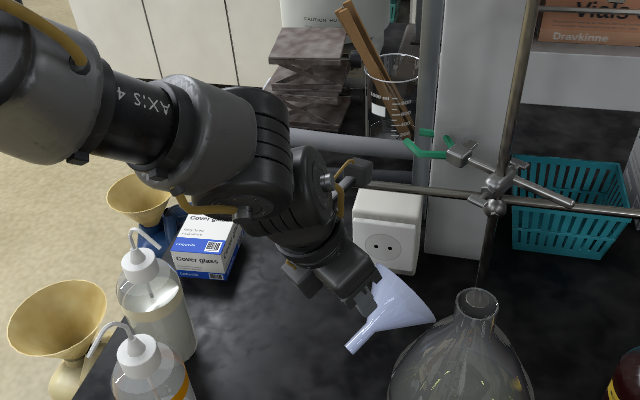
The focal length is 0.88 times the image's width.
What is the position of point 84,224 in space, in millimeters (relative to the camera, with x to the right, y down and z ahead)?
(-901, 94, 2172)

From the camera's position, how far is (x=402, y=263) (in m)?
0.79

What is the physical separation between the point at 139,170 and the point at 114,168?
2.22 meters

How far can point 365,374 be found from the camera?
69.7 centimetres

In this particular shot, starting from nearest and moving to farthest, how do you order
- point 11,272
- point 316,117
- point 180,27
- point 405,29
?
point 316,117 < point 405,29 < point 11,272 < point 180,27

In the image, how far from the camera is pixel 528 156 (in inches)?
33.64

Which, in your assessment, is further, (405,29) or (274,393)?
(405,29)

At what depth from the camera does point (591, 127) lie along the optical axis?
1077 mm

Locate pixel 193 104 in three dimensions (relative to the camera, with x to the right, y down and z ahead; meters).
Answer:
(-0.080, -0.061, 0.360)

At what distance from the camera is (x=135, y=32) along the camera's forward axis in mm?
2723

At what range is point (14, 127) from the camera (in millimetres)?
283

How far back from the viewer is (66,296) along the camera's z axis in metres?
1.21

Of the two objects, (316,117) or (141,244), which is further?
(141,244)

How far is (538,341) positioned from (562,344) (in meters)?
0.03

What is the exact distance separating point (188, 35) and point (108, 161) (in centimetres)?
70.0

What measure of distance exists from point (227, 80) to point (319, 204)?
7.903 ft

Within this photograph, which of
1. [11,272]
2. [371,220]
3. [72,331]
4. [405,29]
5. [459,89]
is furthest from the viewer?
[11,272]

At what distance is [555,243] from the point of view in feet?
2.77

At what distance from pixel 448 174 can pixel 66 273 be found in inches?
64.77

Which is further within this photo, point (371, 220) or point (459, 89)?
point (371, 220)

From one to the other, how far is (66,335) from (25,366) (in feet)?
2.02

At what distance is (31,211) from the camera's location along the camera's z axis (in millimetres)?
2251

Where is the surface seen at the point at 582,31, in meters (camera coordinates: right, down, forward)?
(0.283, -0.182, 0.613)
